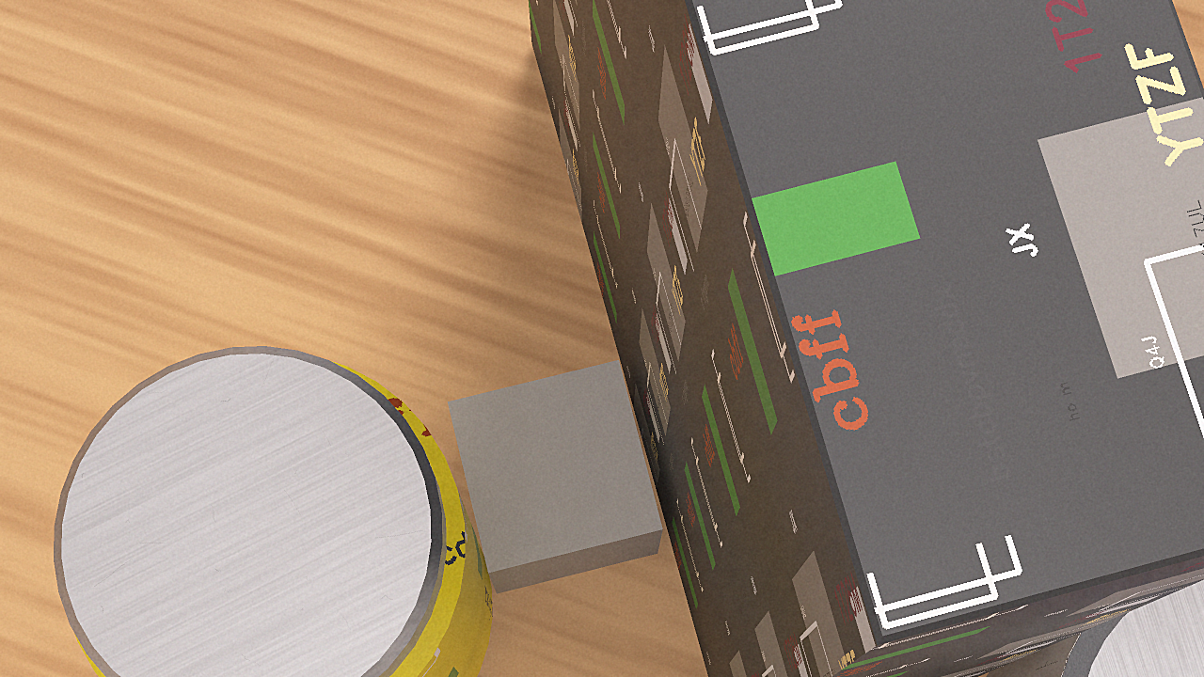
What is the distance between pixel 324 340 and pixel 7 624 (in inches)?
4.21

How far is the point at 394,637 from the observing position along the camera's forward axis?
38.5cm

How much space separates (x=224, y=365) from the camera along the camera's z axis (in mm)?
397

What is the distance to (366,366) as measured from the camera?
53.7 cm

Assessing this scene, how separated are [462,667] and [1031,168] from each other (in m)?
0.248

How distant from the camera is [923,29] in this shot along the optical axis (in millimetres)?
259

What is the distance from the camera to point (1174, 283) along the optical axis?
0.251 meters

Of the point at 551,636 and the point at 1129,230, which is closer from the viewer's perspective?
the point at 1129,230

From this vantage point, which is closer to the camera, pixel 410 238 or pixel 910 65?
pixel 910 65

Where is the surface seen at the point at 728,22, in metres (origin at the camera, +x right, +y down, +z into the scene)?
(0.016, -0.040, 0.259)

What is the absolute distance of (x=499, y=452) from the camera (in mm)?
489

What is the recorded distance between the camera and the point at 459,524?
40.9cm

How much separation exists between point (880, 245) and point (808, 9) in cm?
3.2

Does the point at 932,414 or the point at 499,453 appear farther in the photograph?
the point at 499,453

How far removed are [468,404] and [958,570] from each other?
0.260 metres

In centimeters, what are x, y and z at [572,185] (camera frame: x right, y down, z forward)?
(-0.8, -4.0, 54.4)

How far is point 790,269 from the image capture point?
251mm
